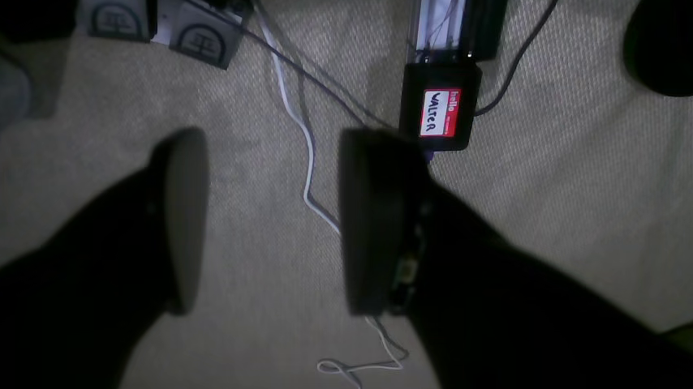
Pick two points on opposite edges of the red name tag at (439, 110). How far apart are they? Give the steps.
Real size ≈ 6.8 cm
Edge pixels: (436, 137), (443, 88)
Apparent size = √((443 - 436)² + (137 - 88)²) = 49 px
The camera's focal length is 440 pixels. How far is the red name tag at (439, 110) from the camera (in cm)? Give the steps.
Depth = focal length · real size / apparent size = 440 · 6.8 / 49 = 61.1 cm
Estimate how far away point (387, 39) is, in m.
0.65
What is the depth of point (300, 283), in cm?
93.4
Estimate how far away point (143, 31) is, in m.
0.62
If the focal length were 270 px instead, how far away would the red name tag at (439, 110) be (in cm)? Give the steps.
Depth = focal length · real size / apparent size = 270 · 6.8 / 49 = 37.5 cm
